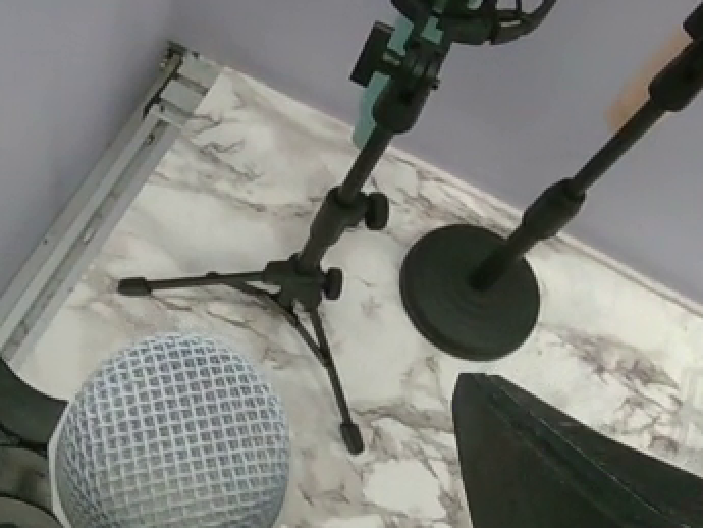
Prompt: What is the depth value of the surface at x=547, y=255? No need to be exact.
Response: Depth: 0.67 metres.

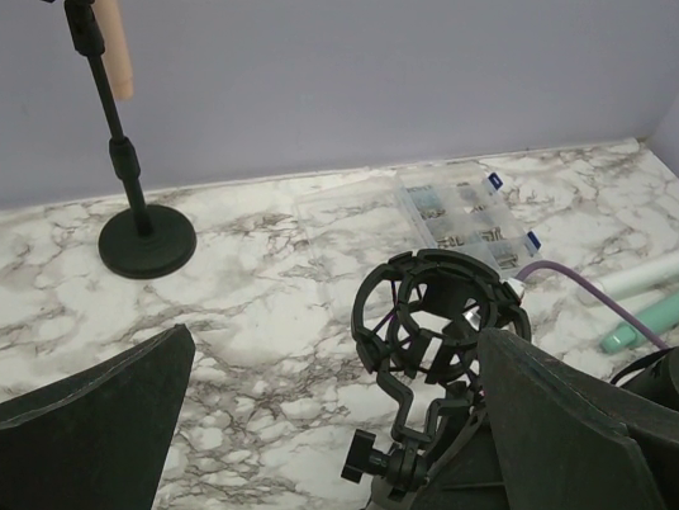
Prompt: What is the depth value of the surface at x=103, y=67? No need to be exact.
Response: Depth: 0.44 metres.

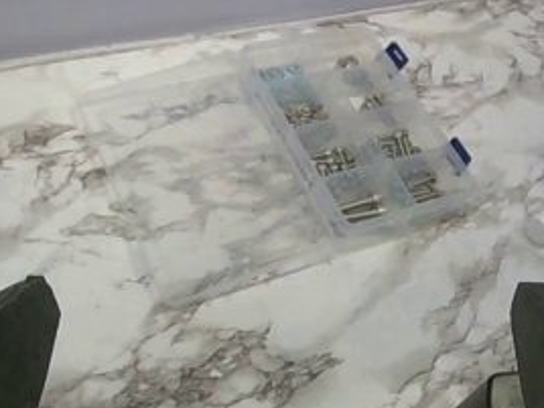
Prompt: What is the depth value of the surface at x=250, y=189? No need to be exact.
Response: Depth: 0.64 metres.

